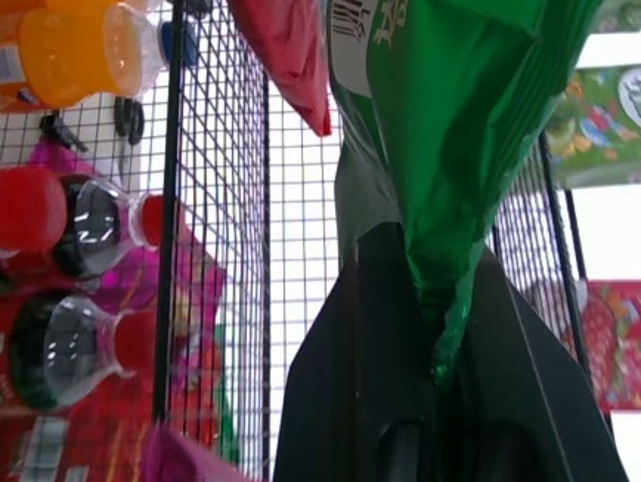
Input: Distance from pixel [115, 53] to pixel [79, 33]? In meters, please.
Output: 0.023 m.
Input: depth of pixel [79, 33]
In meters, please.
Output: 0.335 m.
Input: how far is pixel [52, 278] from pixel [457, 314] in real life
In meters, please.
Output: 0.291 m.
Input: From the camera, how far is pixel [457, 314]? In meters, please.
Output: 0.063 m.
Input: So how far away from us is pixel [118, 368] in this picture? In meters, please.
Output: 0.292 m.
